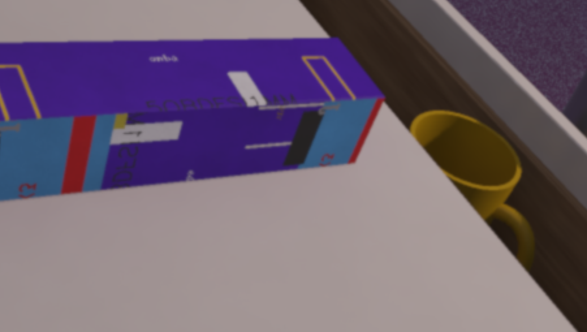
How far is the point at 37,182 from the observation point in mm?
328

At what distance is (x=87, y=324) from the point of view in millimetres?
297

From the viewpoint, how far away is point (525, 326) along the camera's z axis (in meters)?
0.365

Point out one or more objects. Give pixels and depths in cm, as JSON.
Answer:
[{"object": "box", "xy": [126, 113], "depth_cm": 32.5}]

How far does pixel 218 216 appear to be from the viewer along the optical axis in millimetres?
358

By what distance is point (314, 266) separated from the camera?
35.3 cm

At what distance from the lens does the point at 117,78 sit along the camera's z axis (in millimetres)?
338

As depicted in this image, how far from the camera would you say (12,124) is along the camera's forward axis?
0.995ft
